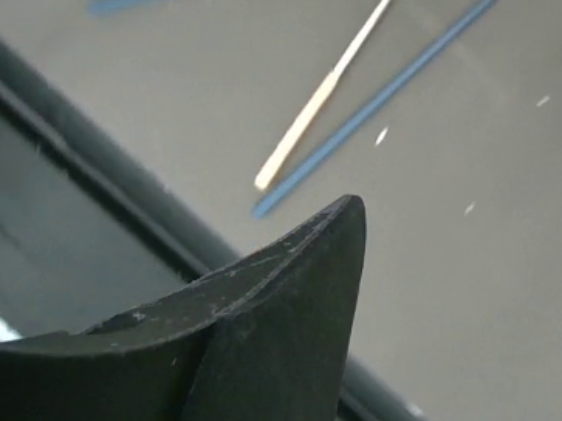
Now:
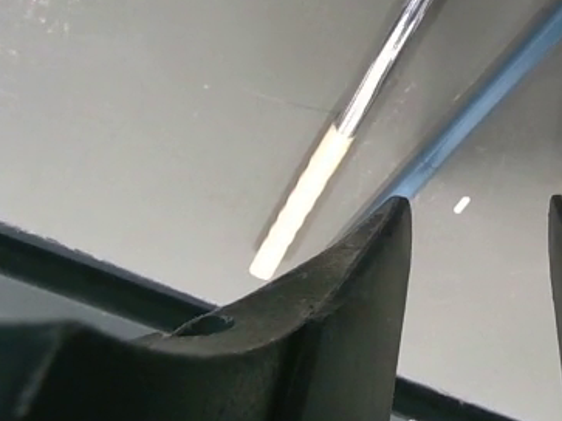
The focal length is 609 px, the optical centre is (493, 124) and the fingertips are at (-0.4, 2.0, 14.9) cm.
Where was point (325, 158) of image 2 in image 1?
[320, 94]
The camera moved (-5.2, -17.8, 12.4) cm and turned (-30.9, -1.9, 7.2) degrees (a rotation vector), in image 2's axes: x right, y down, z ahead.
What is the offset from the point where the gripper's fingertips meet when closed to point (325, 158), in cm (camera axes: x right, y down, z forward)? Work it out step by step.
Match in image 1: (320, 94)
Lens distortion: small
Without the rotation = (320, 94) rotated by (30.9, 1.9, -7.2) degrees = (286, -251)
Shift in y = -251 − 158 = -409 px
Pixels from centre = -251 − 124 = -375 px
Depth = (focal length × move down − pixels from centre × move ahead) / shift = (609 × (-17.8) − (-375) × 12.4) / (-409) = (-10840.2 − (-4650)) / (-409) = -6190.2 / (-409) = 15.1 cm
Right of the camera = (x − centre x) × depth / focal length = (325 − 493) × 15.1 / 609 = -4.2 cm
Down from the camera = (y − centre y) × depth / focal length = (158 − 124) × 15.1 / 609 = 0.8 cm
Offset = (right, down, depth) − fingertips = (-4.2, 0.8, 15.1) − (-0.4, 2.0, 14.9) = (-3.8, -1.2, 0.2) cm
If I closed now, would that point be between the fingertips? maybe
